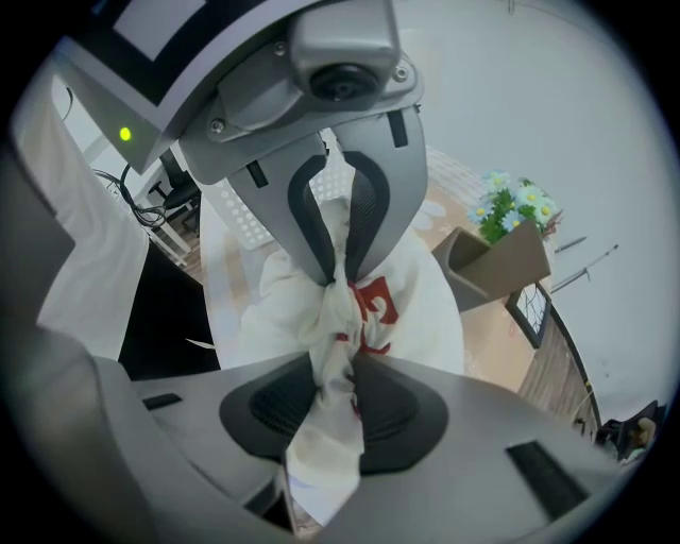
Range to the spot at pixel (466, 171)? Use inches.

18.2 inches

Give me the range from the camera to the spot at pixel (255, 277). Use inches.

9.6 inches

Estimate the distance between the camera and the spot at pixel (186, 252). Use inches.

50.3 inches

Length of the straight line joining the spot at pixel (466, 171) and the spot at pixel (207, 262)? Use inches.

34.1 inches

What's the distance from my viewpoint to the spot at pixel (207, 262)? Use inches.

10.5 inches

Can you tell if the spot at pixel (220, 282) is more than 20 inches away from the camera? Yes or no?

no

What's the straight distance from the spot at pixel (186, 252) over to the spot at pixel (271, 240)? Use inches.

67.7 inches

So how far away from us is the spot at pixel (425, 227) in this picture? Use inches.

11.5 inches

